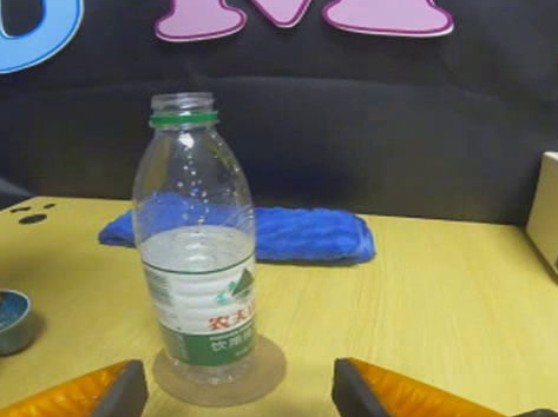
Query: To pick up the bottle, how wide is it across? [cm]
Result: 6 centimetres
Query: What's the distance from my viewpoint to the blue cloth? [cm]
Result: 40 centimetres
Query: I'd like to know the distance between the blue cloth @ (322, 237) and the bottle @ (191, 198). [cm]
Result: 26 centimetres
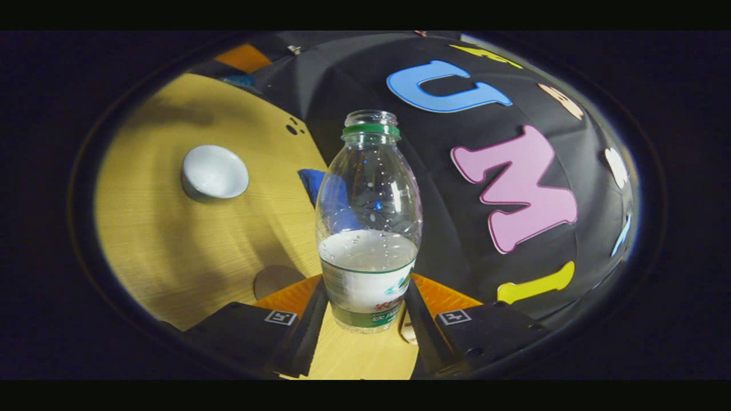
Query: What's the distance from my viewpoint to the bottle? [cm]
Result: 9 centimetres
